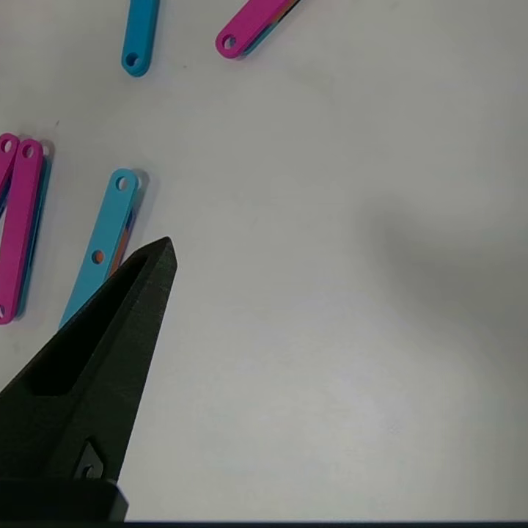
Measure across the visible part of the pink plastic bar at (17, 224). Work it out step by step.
Real size ≈ 12.9 cm
Edge pixels: (1, 324), (32, 139)
Apparent size = √((32 − 1)² + (324 − 139)²) = 188 px
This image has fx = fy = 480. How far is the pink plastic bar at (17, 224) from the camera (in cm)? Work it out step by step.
Depth = focal length × real size ÷ apparent size = 480 × 12.9 ÷ 188 = 32.9 cm
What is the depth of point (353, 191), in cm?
28.0
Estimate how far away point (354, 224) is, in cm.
27.8
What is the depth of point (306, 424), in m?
0.273
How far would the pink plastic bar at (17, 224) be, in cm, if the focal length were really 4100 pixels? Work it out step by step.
Depth = focal length × real size ÷ apparent size = 4100 × 12.9 ÷ 188 = 281.3 cm
